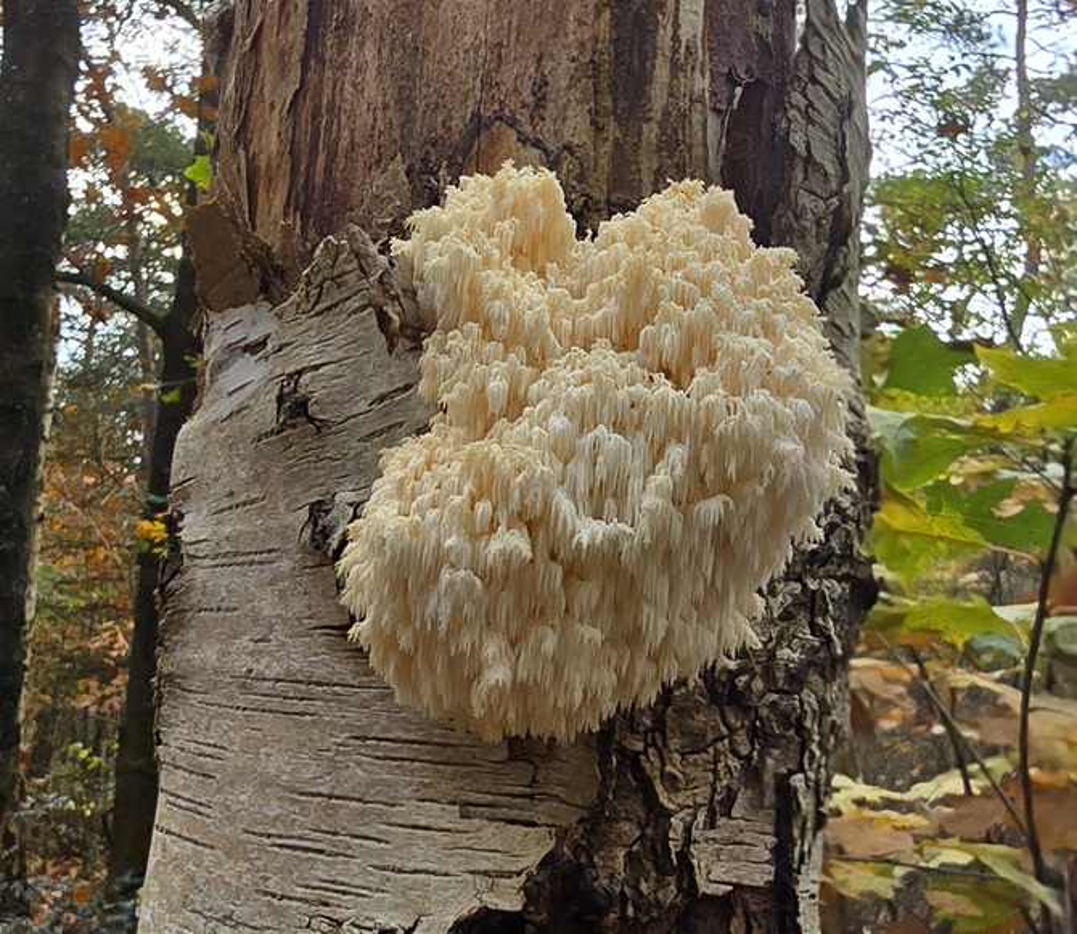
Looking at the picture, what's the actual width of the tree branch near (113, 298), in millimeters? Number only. 19
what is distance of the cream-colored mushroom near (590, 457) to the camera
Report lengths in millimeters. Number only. 508
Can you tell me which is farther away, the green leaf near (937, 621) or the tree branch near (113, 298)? tree branch
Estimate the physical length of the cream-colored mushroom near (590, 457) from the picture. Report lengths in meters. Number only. 0.245
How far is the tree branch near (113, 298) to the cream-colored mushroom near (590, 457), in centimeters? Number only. 140.5
